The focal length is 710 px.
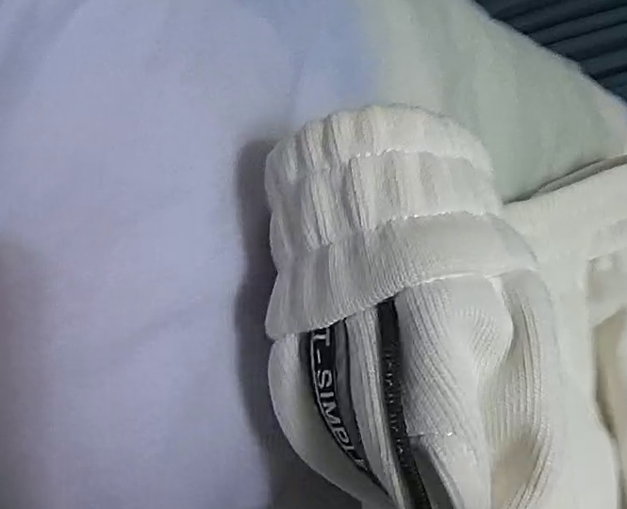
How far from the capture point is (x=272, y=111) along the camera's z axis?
0.605 feet

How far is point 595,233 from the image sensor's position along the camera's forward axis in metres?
0.323

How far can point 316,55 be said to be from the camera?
20.6cm

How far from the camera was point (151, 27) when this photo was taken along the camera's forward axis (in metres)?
0.159

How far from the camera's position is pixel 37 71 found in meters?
0.136

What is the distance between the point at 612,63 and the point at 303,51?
1.631 m

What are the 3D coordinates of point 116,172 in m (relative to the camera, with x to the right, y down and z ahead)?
(-0.043, -0.018, 0.146)

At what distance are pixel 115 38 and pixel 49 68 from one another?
0.019 meters

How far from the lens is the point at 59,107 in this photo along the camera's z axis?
0.138 metres

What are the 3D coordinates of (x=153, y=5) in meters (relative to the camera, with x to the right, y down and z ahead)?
(-0.041, -0.061, 0.160)

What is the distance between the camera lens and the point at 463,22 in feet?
1.003

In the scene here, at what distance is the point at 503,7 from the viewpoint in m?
1.738
